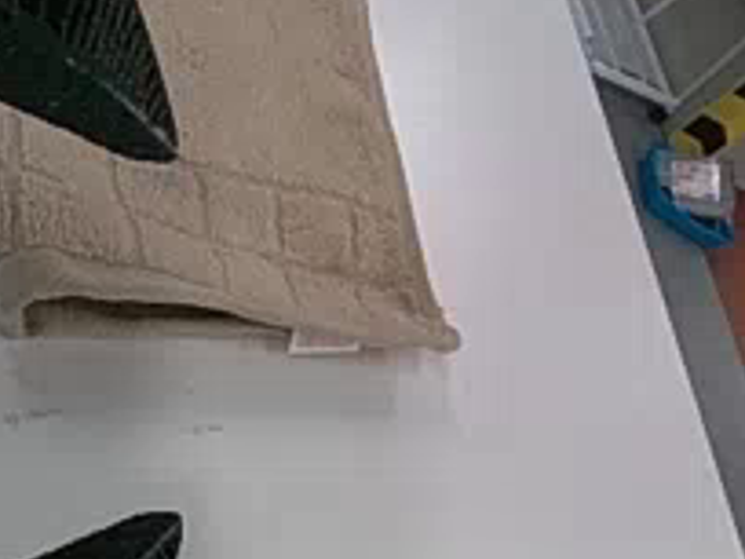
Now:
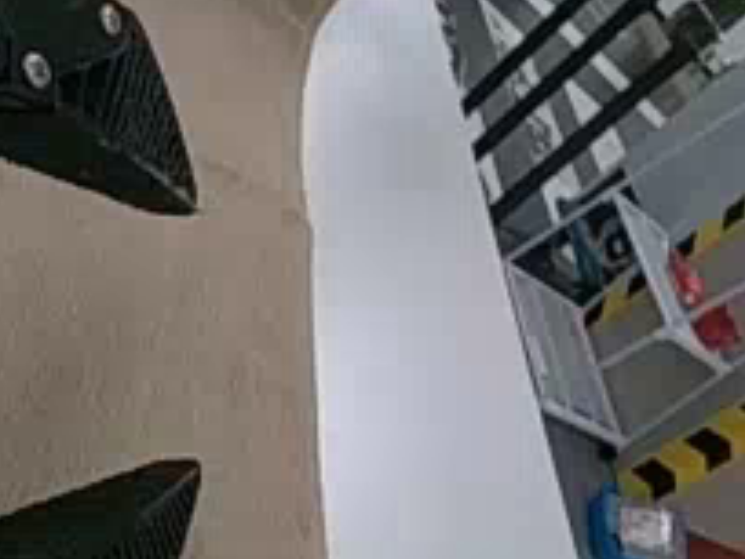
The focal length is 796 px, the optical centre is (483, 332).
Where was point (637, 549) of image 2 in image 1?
[687, 199]
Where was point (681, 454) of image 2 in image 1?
[731, 107]
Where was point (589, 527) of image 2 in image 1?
[641, 181]
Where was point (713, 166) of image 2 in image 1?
out of view
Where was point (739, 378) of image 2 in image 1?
out of view
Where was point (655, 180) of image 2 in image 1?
out of view
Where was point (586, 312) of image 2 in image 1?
out of view
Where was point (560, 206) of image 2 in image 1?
out of view
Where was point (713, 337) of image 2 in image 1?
out of view
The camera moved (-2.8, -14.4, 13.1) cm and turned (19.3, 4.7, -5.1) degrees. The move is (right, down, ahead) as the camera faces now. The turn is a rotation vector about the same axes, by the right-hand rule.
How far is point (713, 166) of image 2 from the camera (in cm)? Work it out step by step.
Same point in image 1: out of view, so can't triangulate
Depth by eye ≈ 255.0 cm
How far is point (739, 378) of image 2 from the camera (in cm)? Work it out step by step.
Same point in image 1: out of view, so can't triangulate
Depth by eye ≈ 219.8 cm
